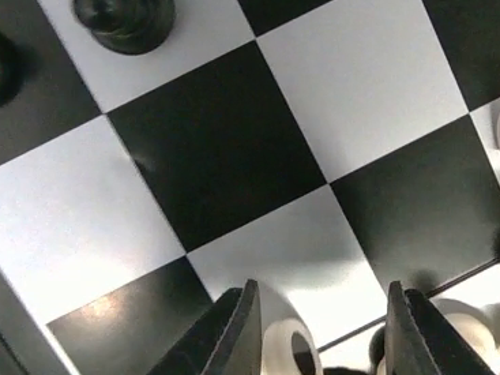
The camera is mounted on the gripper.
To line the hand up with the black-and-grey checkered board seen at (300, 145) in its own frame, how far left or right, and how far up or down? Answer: left: 5 millimeters / up: 24 millimeters
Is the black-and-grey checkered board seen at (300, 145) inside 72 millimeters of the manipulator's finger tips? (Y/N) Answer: Y
